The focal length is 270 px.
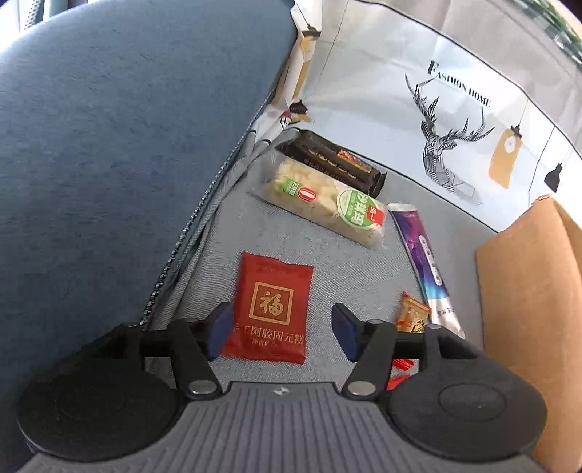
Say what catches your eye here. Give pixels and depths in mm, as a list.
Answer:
- flat red packet [271,309]: 187 mm

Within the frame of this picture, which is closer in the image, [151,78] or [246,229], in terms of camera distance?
[151,78]

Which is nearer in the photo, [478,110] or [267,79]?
[267,79]

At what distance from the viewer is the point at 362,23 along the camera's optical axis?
11.82 inches

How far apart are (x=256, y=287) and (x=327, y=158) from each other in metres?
0.161

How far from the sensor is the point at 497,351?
194mm

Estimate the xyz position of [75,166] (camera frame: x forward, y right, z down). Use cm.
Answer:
(6.4, -6.6, -2.5)

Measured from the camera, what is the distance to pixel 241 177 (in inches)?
10.02

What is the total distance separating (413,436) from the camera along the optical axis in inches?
1.57

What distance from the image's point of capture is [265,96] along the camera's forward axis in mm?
272

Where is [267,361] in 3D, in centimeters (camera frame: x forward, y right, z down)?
(17.2, -1.1, 8.1)

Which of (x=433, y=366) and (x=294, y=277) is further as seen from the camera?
(x=294, y=277)

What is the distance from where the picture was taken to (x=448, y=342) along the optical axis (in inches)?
2.94

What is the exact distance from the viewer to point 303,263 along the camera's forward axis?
0.222 metres

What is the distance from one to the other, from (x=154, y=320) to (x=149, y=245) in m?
0.067

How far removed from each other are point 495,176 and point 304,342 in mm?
469

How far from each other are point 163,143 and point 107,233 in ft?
0.152

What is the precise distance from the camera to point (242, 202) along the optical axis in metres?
0.241
